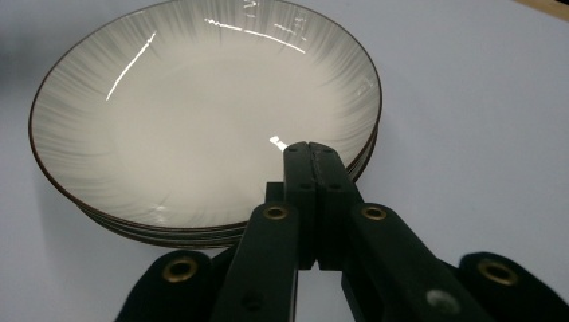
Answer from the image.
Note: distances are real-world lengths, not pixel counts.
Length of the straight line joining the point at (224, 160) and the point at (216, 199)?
Looks like 27mm.

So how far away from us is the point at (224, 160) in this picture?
Looks like 174mm.

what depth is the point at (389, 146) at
191mm, roughly.

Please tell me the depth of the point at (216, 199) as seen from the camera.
Roughly 157mm.

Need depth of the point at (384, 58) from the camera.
250mm, roughly.

